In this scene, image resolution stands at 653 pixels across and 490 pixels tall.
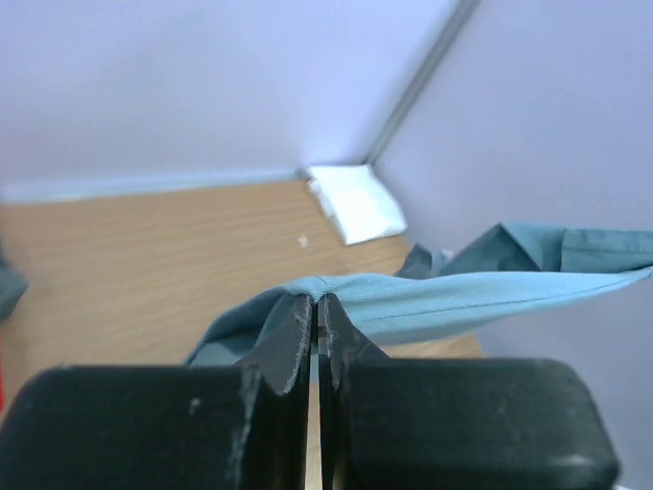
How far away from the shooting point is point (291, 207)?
3.076 feet

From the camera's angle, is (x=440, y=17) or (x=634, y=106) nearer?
(x=634, y=106)

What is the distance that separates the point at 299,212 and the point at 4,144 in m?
0.555

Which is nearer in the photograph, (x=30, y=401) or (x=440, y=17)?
(x=30, y=401)

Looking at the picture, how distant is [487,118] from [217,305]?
708mm

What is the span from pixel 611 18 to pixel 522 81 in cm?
17.1

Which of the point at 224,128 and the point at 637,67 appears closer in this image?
the point at 637,67

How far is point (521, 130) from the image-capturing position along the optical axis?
84.1 centimetres

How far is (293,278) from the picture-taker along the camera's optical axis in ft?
2.691

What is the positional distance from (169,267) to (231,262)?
114 millimetres

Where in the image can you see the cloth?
[480,296]

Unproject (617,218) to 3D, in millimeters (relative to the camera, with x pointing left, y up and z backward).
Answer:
(-529, 52, -722)

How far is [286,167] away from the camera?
1.035 metres

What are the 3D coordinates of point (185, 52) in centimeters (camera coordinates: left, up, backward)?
(23.9, 32.6, -66.6)

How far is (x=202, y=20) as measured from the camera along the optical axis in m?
0.638

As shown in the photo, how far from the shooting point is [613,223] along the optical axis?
2.393 ft

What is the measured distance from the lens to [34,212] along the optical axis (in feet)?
2.229

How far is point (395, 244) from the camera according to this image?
1.011m
